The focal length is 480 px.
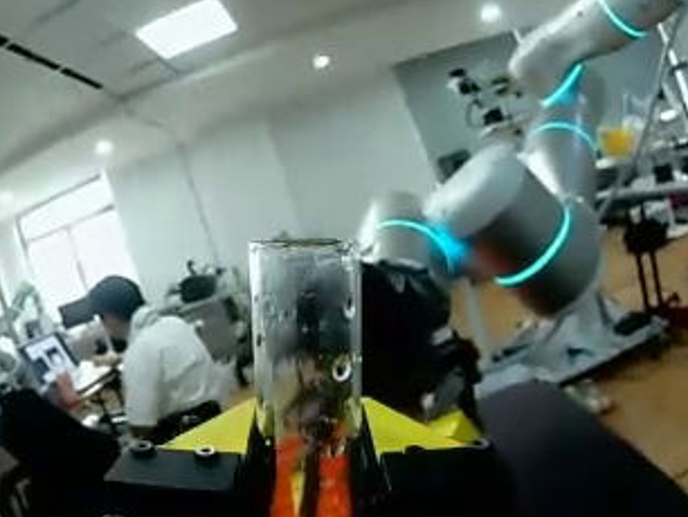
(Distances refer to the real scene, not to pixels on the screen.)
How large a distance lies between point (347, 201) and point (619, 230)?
2975 mm

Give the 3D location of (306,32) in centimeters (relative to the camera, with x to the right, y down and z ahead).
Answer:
(-28.0, -183.0, 356.6)

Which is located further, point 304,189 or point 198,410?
point 304,189

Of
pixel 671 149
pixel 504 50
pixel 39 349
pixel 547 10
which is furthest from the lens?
pixel 504 50

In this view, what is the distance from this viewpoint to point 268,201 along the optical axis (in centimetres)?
510.7

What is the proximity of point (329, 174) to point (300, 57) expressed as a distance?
1.450 meters

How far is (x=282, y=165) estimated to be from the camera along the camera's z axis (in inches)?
200.52

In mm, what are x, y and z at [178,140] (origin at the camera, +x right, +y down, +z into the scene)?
(-1801, -1284, 4899)

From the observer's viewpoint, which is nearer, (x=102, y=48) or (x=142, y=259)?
(x=102, y=48)

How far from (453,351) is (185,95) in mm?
4178

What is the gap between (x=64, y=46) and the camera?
7.735ft

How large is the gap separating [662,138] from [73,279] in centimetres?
658.6

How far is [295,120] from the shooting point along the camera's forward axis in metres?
5.081

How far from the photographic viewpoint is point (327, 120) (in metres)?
5.110

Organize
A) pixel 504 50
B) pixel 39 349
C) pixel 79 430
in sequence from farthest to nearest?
1. pixel 504 50
2. pixel 39 349
3. pixel 79 430

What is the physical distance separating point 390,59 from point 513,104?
121.64 inches

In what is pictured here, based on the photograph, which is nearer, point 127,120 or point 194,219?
point 127,120

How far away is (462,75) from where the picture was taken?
2182mm

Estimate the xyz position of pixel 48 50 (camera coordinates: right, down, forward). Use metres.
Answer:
(-1.805, -1.263, 2.320)

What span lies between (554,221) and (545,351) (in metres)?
2.083

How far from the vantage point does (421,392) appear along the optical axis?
29.5 cm

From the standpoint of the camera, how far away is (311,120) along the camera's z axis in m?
5.096

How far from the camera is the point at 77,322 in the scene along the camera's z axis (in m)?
5.118
